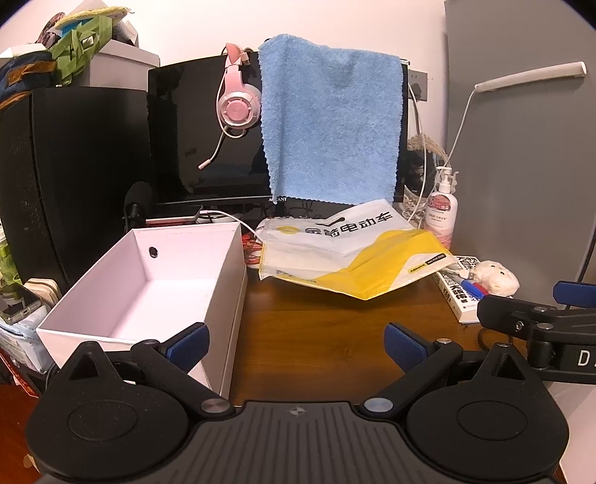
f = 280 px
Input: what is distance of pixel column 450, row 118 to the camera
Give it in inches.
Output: 22.1 inches.
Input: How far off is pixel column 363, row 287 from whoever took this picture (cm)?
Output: 37.9 centimeters.
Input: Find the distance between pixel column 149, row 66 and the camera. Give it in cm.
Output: 50.9 centimeters.
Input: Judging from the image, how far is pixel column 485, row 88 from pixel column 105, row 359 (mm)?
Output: 653 millimeters.
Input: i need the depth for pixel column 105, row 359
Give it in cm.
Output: 7.1 centimeters.
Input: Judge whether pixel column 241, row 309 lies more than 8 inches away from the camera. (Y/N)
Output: Y.
